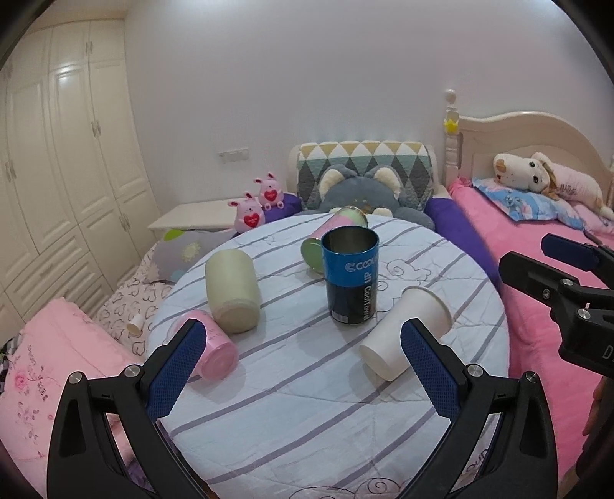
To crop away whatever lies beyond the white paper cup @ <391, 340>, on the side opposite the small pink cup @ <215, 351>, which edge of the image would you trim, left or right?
Right
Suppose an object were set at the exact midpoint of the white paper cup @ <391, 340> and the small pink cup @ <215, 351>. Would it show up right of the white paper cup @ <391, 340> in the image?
No
